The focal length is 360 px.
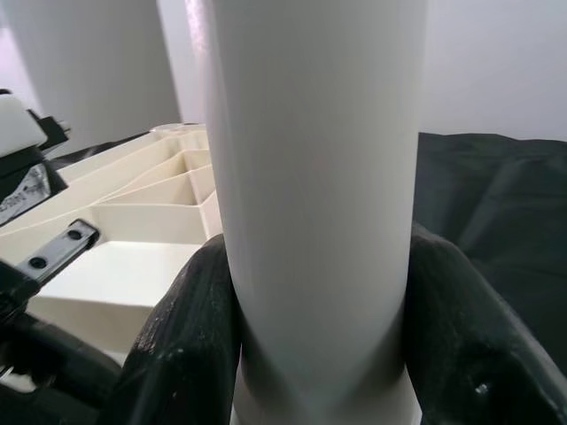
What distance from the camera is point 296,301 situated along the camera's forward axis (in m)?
0.061

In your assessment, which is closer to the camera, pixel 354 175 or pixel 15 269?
pixel 354 175

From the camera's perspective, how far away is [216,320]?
0.198ft

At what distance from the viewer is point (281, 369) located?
67mm

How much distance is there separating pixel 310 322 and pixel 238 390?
2.7 cm

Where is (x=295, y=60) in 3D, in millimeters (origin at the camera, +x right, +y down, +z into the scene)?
(2, -22, 53)

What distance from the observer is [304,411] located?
0.067 metres

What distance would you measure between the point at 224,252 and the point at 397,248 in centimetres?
3.2

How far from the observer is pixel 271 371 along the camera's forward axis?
0.068 m

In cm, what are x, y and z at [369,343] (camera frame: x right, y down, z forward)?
(1.6, 2.4, 6.5)

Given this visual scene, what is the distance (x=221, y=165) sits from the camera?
2.39 inches

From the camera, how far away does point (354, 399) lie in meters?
0.067

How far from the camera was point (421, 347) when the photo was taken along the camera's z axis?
6.3 cm

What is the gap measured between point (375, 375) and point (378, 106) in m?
0.049

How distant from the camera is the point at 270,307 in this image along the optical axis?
0.063 m

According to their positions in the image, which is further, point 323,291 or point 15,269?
point 15,269

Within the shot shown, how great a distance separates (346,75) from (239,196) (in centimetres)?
2.5

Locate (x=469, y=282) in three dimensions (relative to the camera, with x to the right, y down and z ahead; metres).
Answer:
(0.032, 0.012, 0.061)

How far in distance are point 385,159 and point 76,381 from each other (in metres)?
0.153

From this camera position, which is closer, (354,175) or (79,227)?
(354,175)
